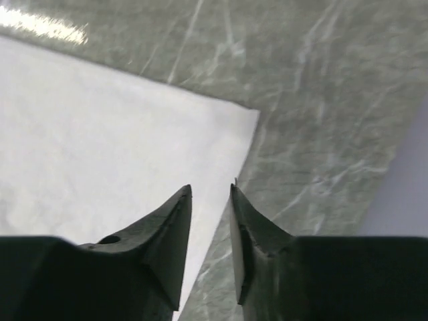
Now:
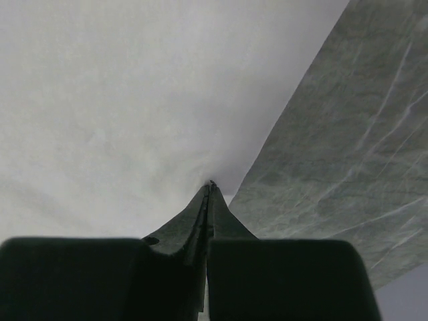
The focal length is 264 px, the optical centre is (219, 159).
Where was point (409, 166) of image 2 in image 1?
[285, 164]
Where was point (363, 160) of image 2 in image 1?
[254, 163]
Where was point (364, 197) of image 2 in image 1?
[268, 190]
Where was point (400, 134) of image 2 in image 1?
[267, 143]
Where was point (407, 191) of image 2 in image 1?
[294, 182]
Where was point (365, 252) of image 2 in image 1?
hidden
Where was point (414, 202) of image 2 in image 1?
[304, 190]
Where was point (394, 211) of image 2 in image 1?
[295, 200]
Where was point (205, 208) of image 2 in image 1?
on the gripper
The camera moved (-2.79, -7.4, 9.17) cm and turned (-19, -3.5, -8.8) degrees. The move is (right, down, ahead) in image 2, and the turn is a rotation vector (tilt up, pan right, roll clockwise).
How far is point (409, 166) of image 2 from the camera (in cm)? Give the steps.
In image 1: (285, 164)
Lens distortion: small
Without the rotation = (285, 164) rotated by (19, 3.5, 8.8) degrees = (311, 86)
Parallax in x = 311 - 409 = -98 px
Pixels from centre = 311 - 219 = 92 px
Depth = (focal length * move right - pixels from centre * move ahead) / parallax = (264 * (-2.79) - 92 * 9.17) / (-98) = (-736.56 - 843.64) / (-98) = -1580.2 / (-98) = 16.1 cm
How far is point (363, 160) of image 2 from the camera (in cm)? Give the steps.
In image 1: (254, 163)
Lens distortion: small
Without the rotation = (254, 163) rotated by (19, 3.5, 8.8) degrees = (279, 80)
Parallax in x = 279 - 363 = -84 px
Pixels from centre = 279 - 219 = 60 px
Depth = (focal length * move right - pixels from centre * move ahead) / parallax = (264 * (-2.79) - 60 * 9.17) / (-84) = (-736.56 - 550.2) / (-84) = -1286.76 / (-84) = 15.3 cm
